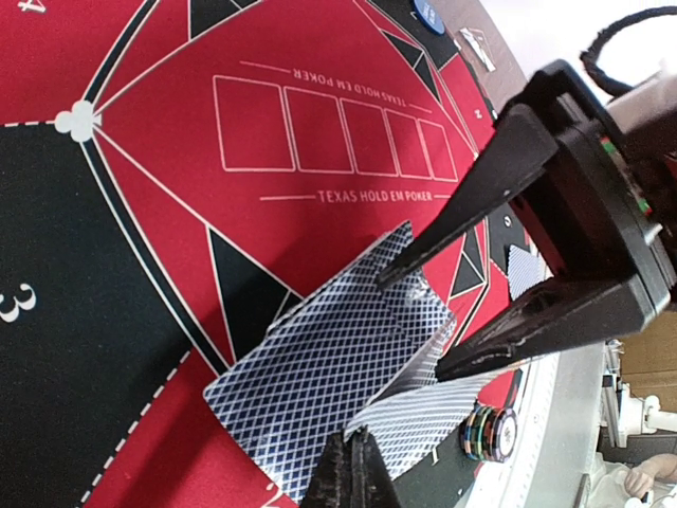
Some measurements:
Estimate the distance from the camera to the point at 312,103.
168 mm
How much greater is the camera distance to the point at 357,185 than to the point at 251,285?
48 mm
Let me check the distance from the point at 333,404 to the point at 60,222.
111 mm
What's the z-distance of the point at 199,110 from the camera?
125 mm
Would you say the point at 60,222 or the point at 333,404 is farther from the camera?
The point at 333,404
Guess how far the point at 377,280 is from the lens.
124 mm
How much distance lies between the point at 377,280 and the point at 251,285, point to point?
47 mm
